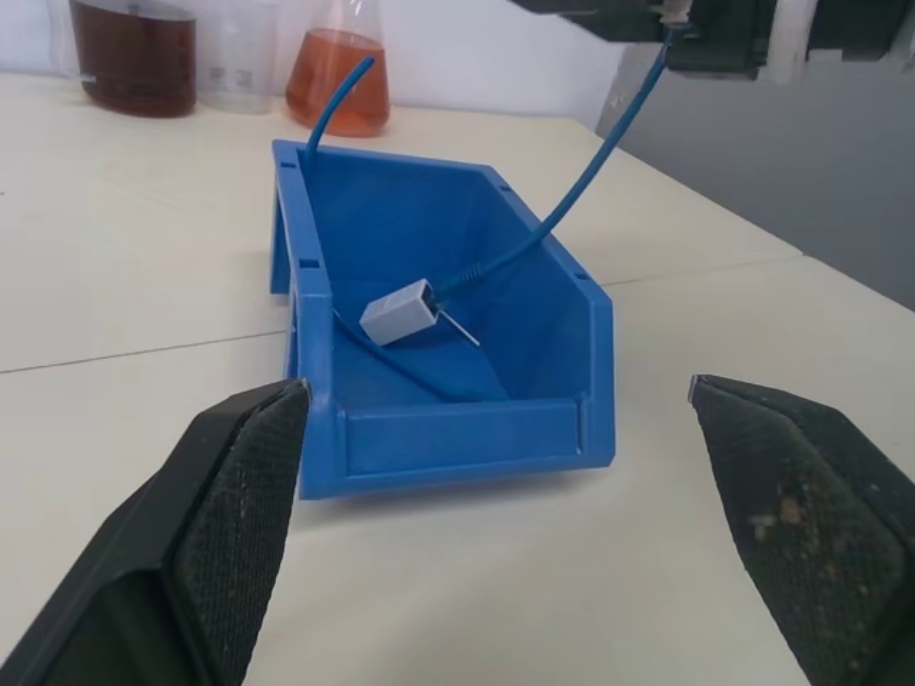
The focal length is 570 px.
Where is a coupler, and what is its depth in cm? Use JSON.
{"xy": [402, 312], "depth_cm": 28.5}
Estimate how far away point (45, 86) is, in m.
0.491
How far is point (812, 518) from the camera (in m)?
0.068
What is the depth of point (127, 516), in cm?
6.1
